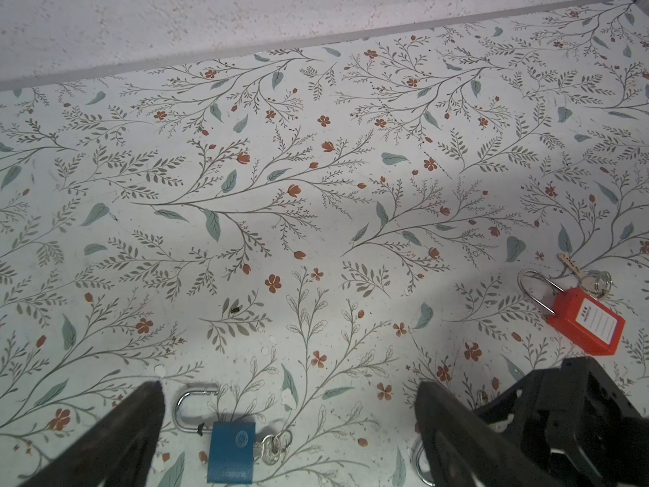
<question>Please estimate how far the red padlock located at <585, 320> lies ahead of the gripper tips along its pointing axis. Round it. Reply in plain English.</question>
<answer>Along the tool axis, the red padlock located at <585, 320> sits beyond the tool tip by 13 cm.</answer>
<question>distance gripper fingertips→the blue padlock located at <231, 451>? Round it. Reply in plain English.</question>
<answer>Right now, the blue padlock located at <231, 451> is 16 cm from the gripper tips.</answer>
<question>How far to the left or right of where the gripper is pointing is the red padlock located at <585, 320>? Round it. Reply in plain English.</question>
<answer>With respect to the gripper tips, the lateral displacement of the red padlock located at <585, 320> is 28 cm to the right.</answer>
